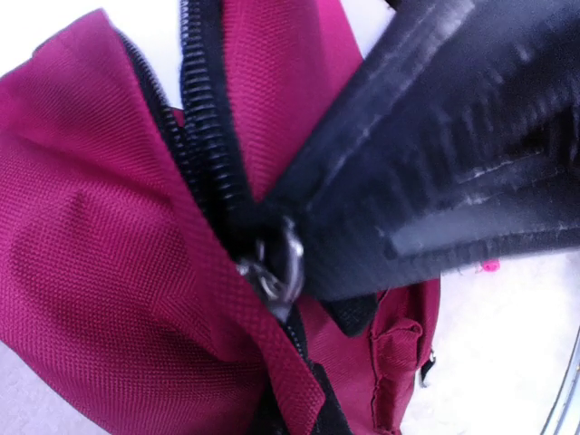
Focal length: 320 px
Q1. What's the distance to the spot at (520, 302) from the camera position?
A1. I'd estimate 34.5 centimetres.

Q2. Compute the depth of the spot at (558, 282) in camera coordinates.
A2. 34.7 centimetres or so.

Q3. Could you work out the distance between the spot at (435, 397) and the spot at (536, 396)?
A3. roughly 12.9 centimetres

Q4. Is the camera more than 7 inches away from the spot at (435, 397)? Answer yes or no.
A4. Yes.

